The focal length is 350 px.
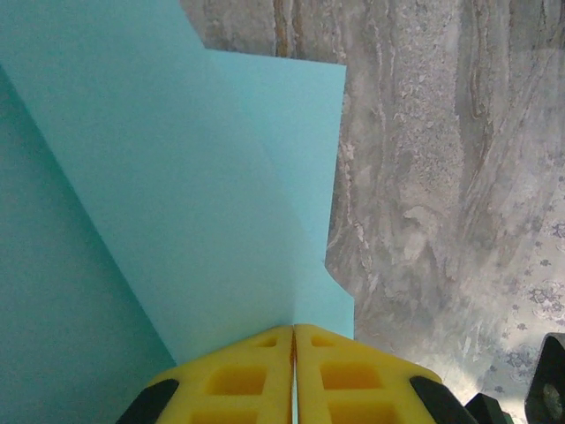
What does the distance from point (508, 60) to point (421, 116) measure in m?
0.108

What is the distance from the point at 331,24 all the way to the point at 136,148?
6.1 centimetres

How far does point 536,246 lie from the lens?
0.592 m

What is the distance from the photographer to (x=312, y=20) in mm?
84

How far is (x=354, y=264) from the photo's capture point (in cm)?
13.2

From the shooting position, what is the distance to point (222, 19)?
67 mm

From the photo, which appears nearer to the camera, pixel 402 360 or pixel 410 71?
pixel 402 360

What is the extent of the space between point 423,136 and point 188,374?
0.126 metres

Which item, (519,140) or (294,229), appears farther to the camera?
(519,140)

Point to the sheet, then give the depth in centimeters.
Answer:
(195, 203), 6.7 centimeters

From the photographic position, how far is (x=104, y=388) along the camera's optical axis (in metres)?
0.070

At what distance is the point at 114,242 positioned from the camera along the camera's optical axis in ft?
0.199

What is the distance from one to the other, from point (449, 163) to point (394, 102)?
71mm

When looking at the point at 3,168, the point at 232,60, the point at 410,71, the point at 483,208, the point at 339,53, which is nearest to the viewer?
the point at 3,168

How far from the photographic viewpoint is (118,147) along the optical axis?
0.057m

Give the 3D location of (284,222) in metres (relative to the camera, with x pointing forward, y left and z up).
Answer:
(0.084, 0.001, -0.002)

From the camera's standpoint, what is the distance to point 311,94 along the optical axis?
87mm

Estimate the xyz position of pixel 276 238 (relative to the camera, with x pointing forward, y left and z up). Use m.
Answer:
(0.083, 0.002, -0.006)
